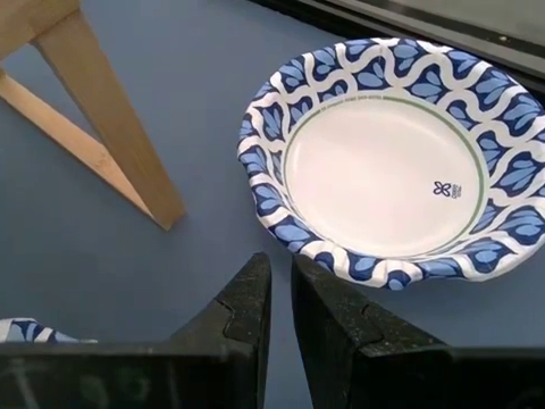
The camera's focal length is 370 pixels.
How far from the camera would you say the spot at (86, 46) is?
137 millimetres
How far from the camera would you say the spot at (311, 342) is?
85 millimetres
How far from the camera would you say the spot at (212, 199) is?
261 millimetres
How far from the camera would you say the spot at (455, 71) is?
256 millimetres
